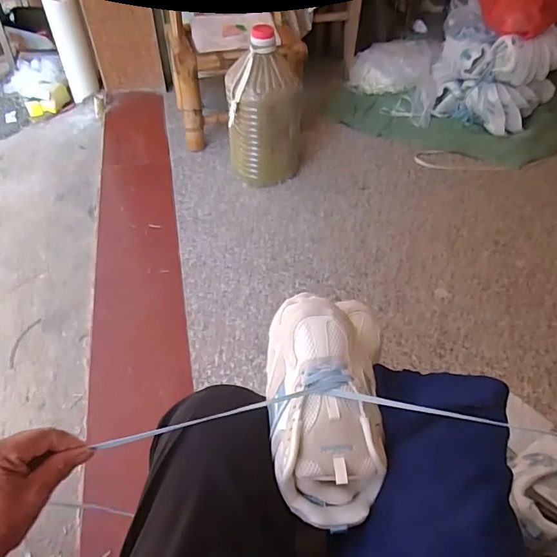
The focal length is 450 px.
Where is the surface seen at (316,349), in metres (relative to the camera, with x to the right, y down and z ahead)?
(0.040, 0.075, 0.478)

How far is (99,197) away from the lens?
1.27 meters

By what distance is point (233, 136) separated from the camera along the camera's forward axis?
1242mm

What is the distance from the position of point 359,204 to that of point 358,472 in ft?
3.18

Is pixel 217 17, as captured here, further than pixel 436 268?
Yes

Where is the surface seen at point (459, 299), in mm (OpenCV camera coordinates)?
(438, 51, 1096)

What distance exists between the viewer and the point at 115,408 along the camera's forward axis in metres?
0.90

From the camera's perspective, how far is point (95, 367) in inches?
37.81

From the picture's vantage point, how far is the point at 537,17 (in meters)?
1.25

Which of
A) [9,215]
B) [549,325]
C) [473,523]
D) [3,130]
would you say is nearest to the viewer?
[473,523]

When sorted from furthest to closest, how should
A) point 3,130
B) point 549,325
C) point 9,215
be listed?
1. point 3,130
2. point 9,215
3. point 549,325

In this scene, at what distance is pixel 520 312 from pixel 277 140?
760 millimetres

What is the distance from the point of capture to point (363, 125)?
60.41 inches

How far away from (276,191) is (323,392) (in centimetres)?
94.4

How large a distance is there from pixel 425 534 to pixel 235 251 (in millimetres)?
873

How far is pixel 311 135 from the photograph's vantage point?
1.54m

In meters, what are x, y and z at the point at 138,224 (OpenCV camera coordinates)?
(-0.373, -0.144, 1.209)

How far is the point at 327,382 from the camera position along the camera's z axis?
18.23 inches

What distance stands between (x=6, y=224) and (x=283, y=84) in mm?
841

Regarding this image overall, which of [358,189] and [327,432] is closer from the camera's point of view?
[327,432]

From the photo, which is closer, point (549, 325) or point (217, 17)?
point (549, 325)

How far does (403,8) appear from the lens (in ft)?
6.29

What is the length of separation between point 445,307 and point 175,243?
27.52 inches
